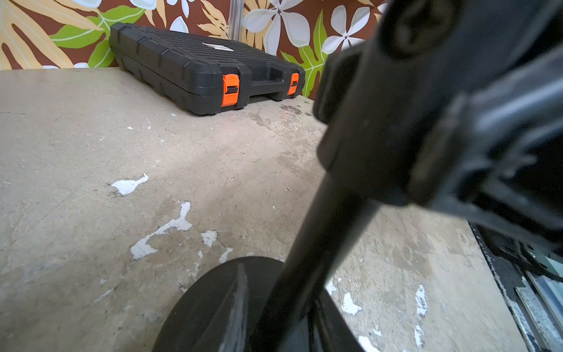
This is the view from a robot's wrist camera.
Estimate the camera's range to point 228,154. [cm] 27.5 cm.
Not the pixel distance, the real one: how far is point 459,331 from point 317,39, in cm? 67.5 cm.
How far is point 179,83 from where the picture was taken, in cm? 31.1 cm.
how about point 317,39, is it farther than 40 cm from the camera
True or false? True.
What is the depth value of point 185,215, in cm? 18.3 cm.
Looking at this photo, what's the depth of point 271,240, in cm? 18.7 cm.
